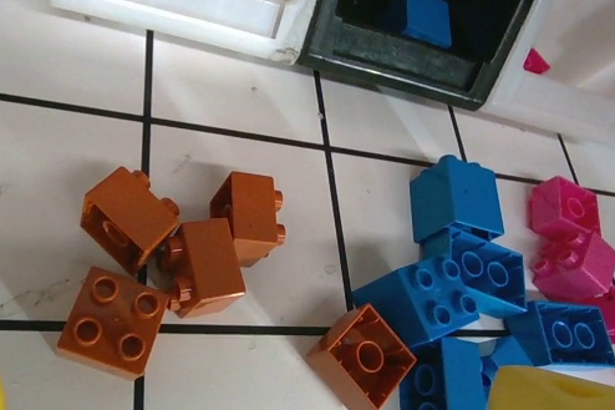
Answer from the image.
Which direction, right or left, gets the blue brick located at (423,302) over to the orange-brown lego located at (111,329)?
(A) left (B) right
A
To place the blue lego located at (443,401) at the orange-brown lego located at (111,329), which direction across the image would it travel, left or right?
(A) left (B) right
A
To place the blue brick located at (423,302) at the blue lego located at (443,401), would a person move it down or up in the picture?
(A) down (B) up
A
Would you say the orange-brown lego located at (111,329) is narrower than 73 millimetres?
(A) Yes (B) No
A
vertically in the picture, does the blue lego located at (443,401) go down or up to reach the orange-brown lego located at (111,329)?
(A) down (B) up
B
